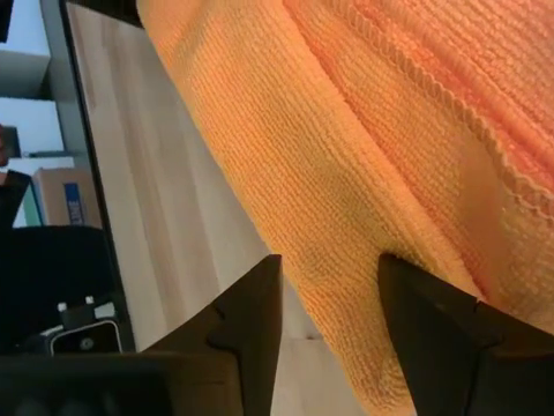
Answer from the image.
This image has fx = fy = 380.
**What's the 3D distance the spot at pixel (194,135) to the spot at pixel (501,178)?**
15.0 cm

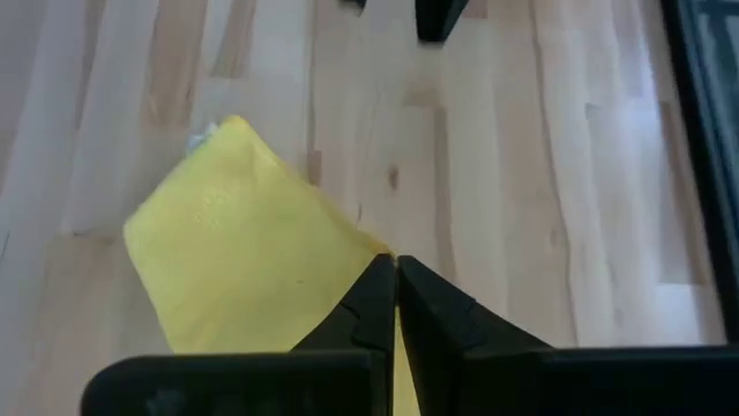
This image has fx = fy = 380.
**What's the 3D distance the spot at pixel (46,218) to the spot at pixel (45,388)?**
12.2 cm

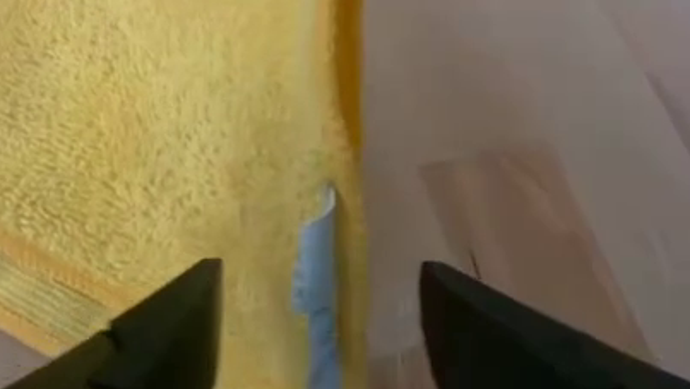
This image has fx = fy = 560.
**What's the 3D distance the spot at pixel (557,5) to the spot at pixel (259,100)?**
11.4 cm

